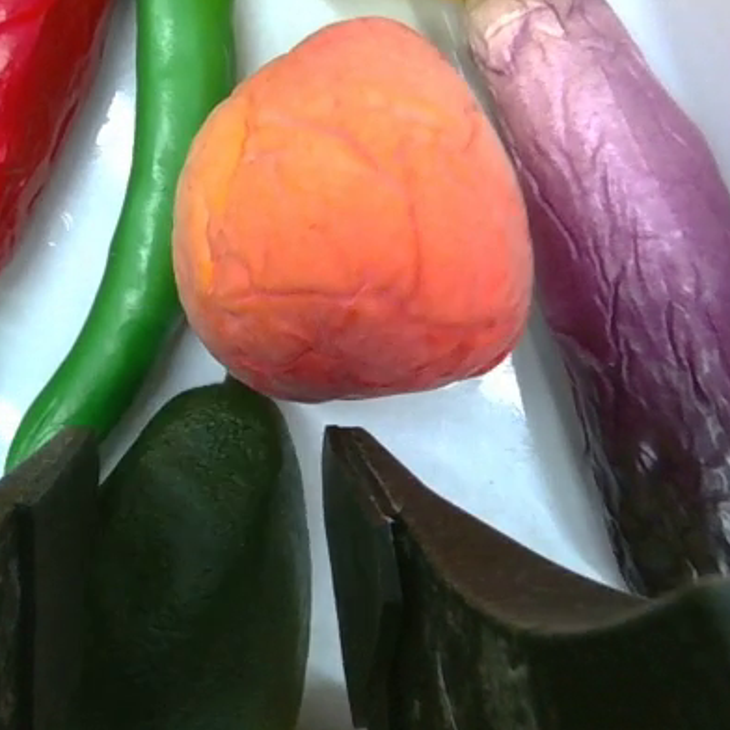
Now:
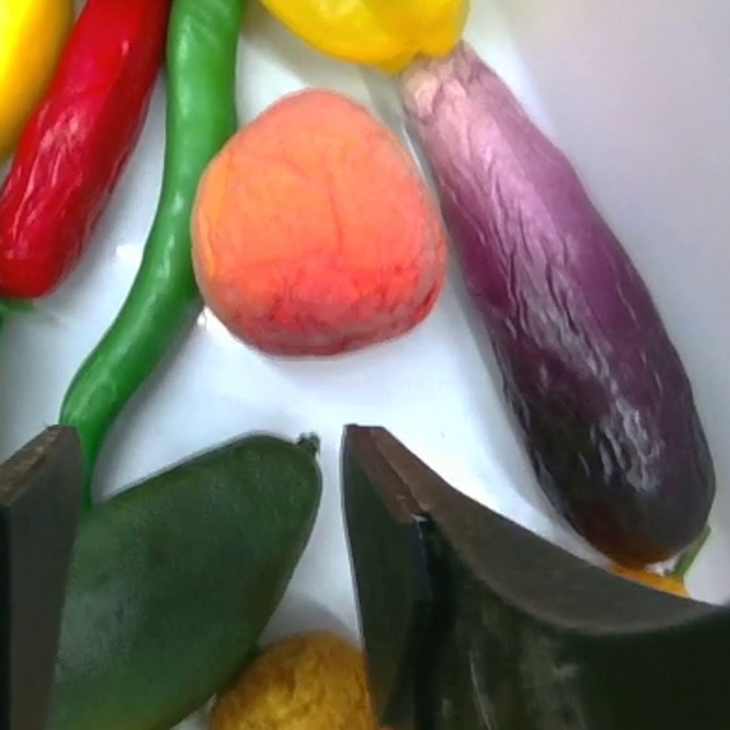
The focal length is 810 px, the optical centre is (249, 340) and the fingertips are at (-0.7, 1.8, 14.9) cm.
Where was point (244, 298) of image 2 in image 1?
[252, 330]
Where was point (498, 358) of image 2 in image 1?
[582, 421]
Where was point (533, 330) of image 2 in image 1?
[640, 391]
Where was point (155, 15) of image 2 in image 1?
out of view
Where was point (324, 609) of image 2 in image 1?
[338, 693]
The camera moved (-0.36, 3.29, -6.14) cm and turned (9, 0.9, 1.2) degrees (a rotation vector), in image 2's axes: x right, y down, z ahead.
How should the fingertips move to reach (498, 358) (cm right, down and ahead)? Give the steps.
In image 1: (582, 421)
Lens distortion: small
Corrected for the turn = (582, 421) rotated by (-9, -0.9, -1.2) degrees = (579, 545)
Parallax in y = 545 - 358 = 187 px
Pixels from centre = 545 - 340 = 205 px
Depth = (focal length * move down - pixels from centre * move ahead) / parallax = (810 * 3.29 - 205 * (-6.14)) / 187 = (2664.9 - (-1258.7)) / 187 = 3923.6 / 187 = 21.0 cm
Right of the camera = (x - centre x) * depth / focal length = (498 - 249) * 21.0 / 810 = 6.5 cm
Down from the camera = (y - centre y) * depth / focal length = (358 - 340) * 21.0 / 810 = 0.5 cm
Offset = (right, down, depth) - fingertips = (6.5, 0.5, 21.0) - (-0.7, 1.8, 14.9) = (7.2, -1.3, 6.1) cm
Between the fingers? no
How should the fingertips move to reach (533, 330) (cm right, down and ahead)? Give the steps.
In image 1: (640, 391)
Lens distortion: small
Corrected for the turn = (640, 391) rotated by (-9, -0.9, -1.2) degrees = (635, 512)
Parallax in y = 512 - 330 = 182 px
Pixels from centre = 512 - 340 = 172 px
Depth = (focal length * move down - pixels from centre * move ahead) / parallax = (810 * 3.29 - 172 * (-6.14)) / 182 = (2664.9 - (-1056.08)) / 182 = 3720.98 / 182 = 20.4 cm
Right of the camera = (x - centre x) * depth / focal length = (533 - 249) * 20.4 / 810 = 7.2 cm
Down from the camera = (y - centre y) * depth / focal length = (330 - 340) * 20.4 / 810 = -0.3 cm
Offset = (right, down, depth) - fingertips = (7.2, -0.3, 20.4) - (-0.7, 1.8, 14.9) = (7.9, -2.1, 5.5) cm
Between the fingers? no
